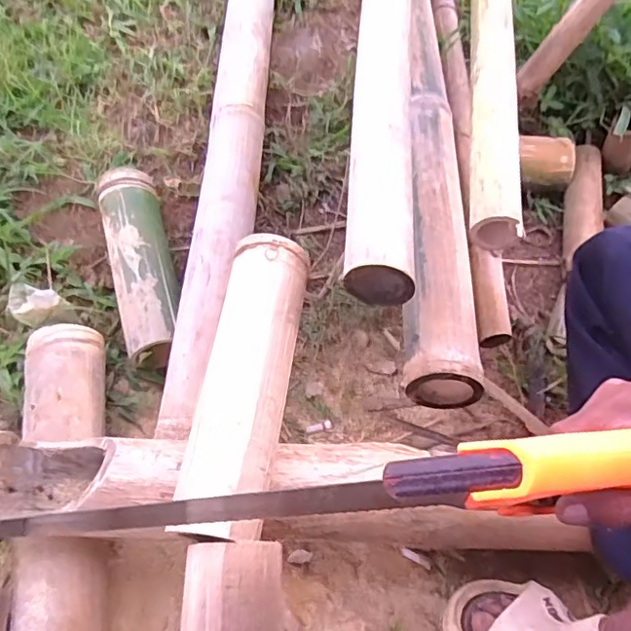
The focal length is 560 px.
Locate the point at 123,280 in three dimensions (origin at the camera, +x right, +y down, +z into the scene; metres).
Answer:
(-0.249, -0.045, 0.729)

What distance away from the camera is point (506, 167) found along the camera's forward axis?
0.520 meters

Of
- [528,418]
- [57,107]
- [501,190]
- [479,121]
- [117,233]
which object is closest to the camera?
[501,190]

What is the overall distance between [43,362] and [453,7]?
0.819m

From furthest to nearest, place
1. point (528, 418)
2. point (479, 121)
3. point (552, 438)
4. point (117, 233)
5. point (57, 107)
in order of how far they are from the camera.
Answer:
point (57, 107) → point (117, 233) → point (528, 418) → point (479, 121) → point (552, 438)

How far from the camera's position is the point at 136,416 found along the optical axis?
0.703m

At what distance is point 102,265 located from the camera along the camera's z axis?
834 millimetres

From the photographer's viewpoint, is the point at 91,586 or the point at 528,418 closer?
the point at 91,586

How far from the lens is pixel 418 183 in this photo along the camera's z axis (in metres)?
0.705

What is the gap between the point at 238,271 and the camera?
532 mm

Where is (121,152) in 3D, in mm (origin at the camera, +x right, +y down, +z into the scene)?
(-311, -261, 899)

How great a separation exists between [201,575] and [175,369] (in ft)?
0.863

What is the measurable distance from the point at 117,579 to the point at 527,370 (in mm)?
522

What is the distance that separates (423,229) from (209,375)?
1.065 ft

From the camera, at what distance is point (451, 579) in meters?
0.582

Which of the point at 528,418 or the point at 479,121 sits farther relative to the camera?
the point at 528,418

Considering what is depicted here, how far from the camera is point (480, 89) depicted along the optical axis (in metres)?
0.595

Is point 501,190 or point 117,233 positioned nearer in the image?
point 501,190

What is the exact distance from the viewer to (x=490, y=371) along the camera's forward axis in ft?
2.353

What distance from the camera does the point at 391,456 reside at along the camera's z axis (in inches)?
21.37

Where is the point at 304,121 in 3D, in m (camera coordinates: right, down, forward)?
(-0.018, -0.317, 0.919)

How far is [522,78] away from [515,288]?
28.2 centimetres

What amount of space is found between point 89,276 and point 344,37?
1.926 ft
